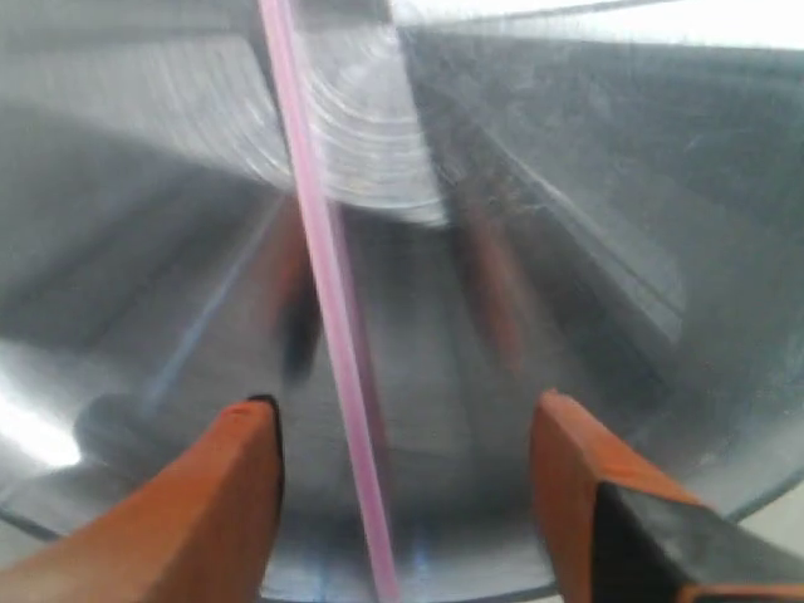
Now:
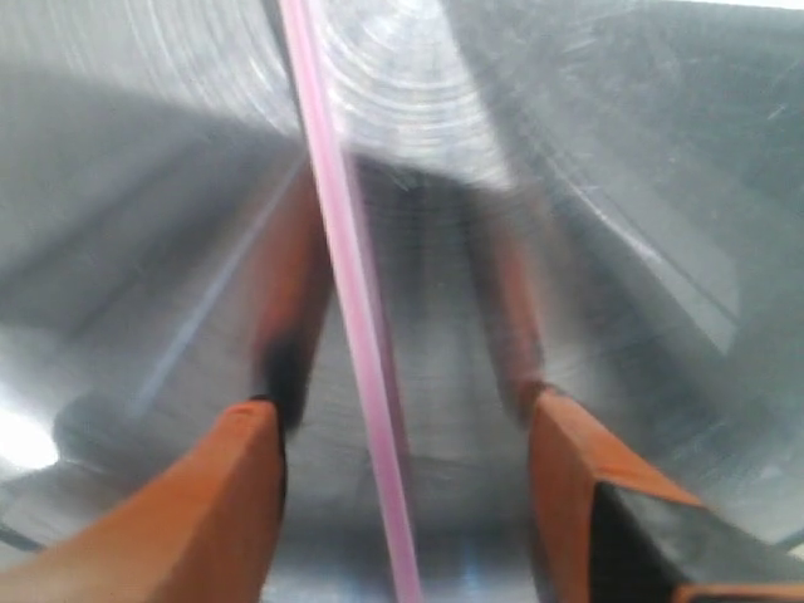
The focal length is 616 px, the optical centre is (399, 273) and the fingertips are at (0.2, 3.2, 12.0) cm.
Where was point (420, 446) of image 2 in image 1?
[401, 439]
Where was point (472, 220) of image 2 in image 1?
[440, 233]
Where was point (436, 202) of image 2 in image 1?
[407, 221]
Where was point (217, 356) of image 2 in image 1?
[218, 361]
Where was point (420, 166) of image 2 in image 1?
[390, 188]
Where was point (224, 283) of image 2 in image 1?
[221, 296]
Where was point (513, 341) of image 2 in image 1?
[486, 338]
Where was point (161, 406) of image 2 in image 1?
[169, 408]
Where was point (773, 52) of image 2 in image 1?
[689, 88]
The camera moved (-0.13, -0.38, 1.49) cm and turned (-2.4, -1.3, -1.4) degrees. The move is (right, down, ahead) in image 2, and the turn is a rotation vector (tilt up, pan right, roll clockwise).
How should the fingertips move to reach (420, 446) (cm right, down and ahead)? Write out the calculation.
Same point in image 1: (401, 439)
Lens distortion: small
Corrected for the turn = (401, 439) rotated by (2.4, 1.3, 1.4) degrees = (411, 412)
Disparity in y = 412 - 446 = -34 px
Pixels from centre = 412 - 273 = 139 px
Depth = (focal length × move down - pixels from centre × move ahead) / disparity = (616 × (-0.38) - 139 × 1.49) / (-34) = (-234.08 - 207.11) / (-34) = -441.19 / (-34) = 13.0 cm
Right of the camera = (x - centre x) × depth / focal length = (420 - 399) × 13.0 / 616 = 0.4 cm
Down from the camera = (y - centre y) × depth / focal length = (446 - 273) × 13.0 / 616 = 3.7 cm
From the fingertips = (right, down, depth) - fingertips = (0.4, 3.7, 13.0) - (0.2, 3.2, 12.0) = (0.2, 0.5, 1.0) cm
Between the fingers? maybe
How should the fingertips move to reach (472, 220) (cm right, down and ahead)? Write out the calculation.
Same point in image 1: (440, 233)
Lens distortion: small, but the shift is too small to rely on once the turn is undone
Estimated depth ≈ 10.8 cm
Right of the camera = (x - centre x) × depth / focal length = (472 - 399) × 10.8 / 616 = 1.3 cm
Down from the camera = (y - centre y) × depth / focal length = (220 - 273) × 10.8 / 616 = -0.9 cm
From the fingertips = (right, down, depth) - fingertips = (1.3, -0.9, 10.8) - (0.2, 3.2, 12.0) = (1.1, -4.1, -1.2) cm
Between the fingers? no
